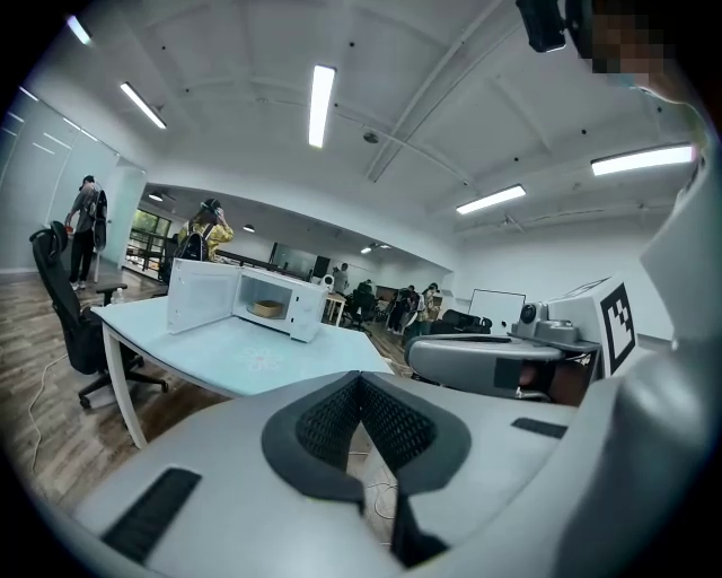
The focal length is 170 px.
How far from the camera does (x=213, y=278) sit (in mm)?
551

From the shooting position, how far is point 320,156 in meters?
2.932

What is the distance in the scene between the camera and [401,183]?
3155 mm

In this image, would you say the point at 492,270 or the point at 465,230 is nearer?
the point at 492,270

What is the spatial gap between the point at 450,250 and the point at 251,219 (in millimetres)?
6013

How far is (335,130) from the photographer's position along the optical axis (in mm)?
2221

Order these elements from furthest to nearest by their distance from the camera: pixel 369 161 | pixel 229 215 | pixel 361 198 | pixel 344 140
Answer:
pixel 229 215 > pixel 361 198 > pixel 369 161 > pixel 344 140

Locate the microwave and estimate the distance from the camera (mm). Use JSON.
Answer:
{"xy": [297, 307], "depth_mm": 745}

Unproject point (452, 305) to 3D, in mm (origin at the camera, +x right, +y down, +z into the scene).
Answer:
(2262, 424, 3872)

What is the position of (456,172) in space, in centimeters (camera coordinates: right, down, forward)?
(153.0, -185.9, 220.9)

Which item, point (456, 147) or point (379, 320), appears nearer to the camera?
point (456, 147)

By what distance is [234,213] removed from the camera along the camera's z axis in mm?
4608

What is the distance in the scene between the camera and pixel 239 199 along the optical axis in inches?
110.61

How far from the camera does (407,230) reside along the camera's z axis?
364.3cm

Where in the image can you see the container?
[267, 307]

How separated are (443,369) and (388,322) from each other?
16.467ft

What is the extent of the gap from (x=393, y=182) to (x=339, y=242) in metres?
2.645

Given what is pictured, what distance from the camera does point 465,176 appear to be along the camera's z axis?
7.405 feet

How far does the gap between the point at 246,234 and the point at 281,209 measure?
9.342 feet
